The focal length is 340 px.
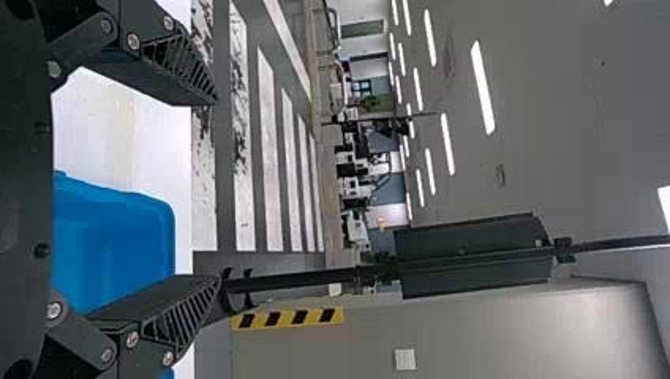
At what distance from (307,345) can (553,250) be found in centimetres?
160.7

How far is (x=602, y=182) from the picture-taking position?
245.1 cm

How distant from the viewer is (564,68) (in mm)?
2778

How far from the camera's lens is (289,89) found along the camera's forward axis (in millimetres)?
5180

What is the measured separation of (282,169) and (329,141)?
10.618 feet

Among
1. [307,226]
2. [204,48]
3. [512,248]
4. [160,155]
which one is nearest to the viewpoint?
[160,155]

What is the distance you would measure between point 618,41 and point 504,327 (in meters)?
1.976

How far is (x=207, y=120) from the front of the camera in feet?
7.844

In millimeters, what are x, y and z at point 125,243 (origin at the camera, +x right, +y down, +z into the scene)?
(-268, 70, 426)

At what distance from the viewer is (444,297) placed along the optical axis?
232.9cm

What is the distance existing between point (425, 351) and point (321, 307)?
0.744m

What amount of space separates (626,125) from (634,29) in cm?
57.5

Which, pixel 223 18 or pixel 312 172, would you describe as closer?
pixel 223 18

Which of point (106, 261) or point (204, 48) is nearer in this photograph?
point (106, 261)

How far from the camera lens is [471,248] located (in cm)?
162.1

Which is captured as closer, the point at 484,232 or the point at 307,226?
the point at 484,232

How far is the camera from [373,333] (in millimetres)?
2258

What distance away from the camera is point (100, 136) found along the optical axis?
44.1cm

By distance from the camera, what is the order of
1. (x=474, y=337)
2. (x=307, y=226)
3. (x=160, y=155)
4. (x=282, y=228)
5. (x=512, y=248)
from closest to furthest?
(x=160, y=155)
(x=512, y=248)
(x=474, y=337)
(x=282, y=228)
(x=307, y=226)

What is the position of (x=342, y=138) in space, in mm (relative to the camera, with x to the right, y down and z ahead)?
(37, -1089, 7513)

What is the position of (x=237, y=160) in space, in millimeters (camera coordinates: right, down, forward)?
(-854, -231, 2856)

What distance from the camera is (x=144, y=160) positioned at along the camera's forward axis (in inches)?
20.53

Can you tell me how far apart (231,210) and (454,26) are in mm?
4923
